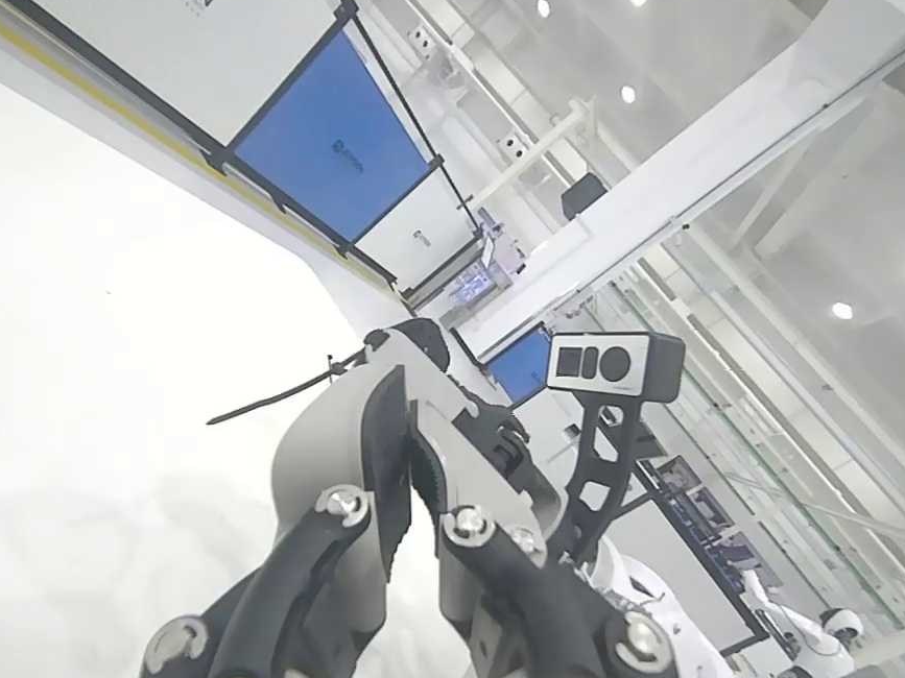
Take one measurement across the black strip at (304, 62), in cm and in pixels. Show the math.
Physical size ≈ 72.3 cm
Opposite edges: (233, 151), (354, 1)
Size in the image = √((354 - 233)² + (151 - 1)²) = 193 px
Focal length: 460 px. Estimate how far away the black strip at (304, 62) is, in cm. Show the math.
Depth = focal length × physical size / size in the image = 460 × 72.3 / 193 = 172.3 cm
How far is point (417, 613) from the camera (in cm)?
38.0
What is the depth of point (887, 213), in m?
2.944
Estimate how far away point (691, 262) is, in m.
4.276
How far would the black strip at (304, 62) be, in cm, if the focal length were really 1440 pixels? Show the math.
Depth = focal length × physical size / size in the image = 1440 × 72.3 / 193 = 539.4 cm
